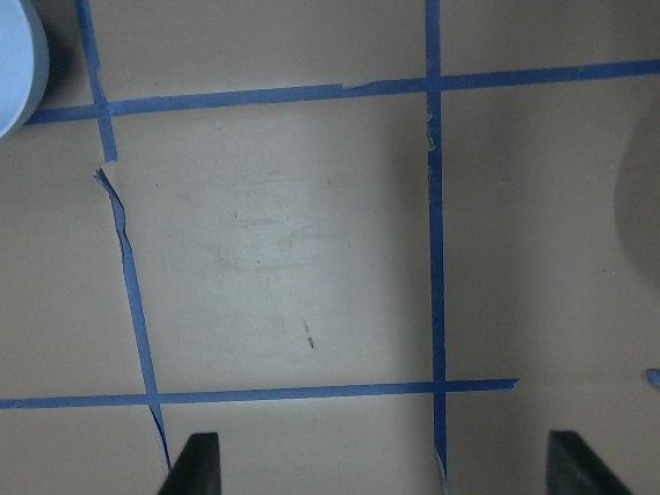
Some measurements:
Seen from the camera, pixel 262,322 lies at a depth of 43.8 centimetres.
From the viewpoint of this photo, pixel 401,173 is 40.0 centimetres away.
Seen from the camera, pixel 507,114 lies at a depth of 38.5 centimetres.
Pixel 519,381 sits 43.8 centimetres from the camera.
